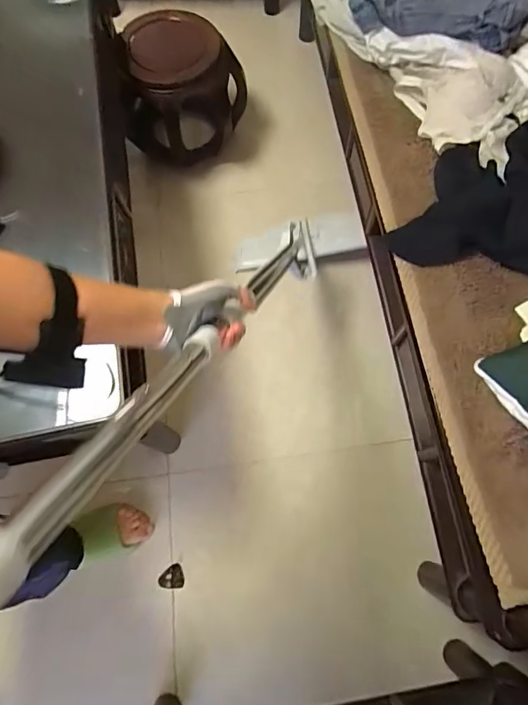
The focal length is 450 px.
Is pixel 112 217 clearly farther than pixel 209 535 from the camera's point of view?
No

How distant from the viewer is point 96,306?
0.425 metres

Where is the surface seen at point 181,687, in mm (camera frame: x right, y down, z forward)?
(-171, 703, 1065)

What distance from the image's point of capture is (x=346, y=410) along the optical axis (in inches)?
48.61

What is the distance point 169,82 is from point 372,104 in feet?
1.743

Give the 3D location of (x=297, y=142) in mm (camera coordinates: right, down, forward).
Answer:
(111, -698, 1424)

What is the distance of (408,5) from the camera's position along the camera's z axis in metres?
0.890

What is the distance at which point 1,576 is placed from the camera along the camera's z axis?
210 millimetres

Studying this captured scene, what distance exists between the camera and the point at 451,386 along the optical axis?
2.607 feet

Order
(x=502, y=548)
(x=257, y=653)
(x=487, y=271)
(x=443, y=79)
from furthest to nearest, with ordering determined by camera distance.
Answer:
(x=257, y=653) > (x=443, y=79) > (x=487, y=271) > (x=502, y=548)

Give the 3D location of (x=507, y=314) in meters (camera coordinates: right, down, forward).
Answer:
(0.458, -0.076, 0.829)

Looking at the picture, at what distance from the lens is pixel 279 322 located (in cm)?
128.4

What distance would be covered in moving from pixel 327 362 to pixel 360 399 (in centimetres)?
13.5

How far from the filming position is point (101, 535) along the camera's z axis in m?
1.088

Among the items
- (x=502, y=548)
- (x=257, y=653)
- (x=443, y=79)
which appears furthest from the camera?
(x=257, y=653)

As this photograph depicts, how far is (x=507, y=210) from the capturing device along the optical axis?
0.854 meters

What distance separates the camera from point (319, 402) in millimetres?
1237

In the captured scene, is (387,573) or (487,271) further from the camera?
(387,573)

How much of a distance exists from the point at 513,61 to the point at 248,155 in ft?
2.632

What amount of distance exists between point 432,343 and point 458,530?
352 millimetres

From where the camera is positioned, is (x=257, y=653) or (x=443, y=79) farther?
(x=257, y=653)

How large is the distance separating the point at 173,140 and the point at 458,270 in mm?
1015

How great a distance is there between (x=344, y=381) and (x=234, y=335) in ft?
2.631
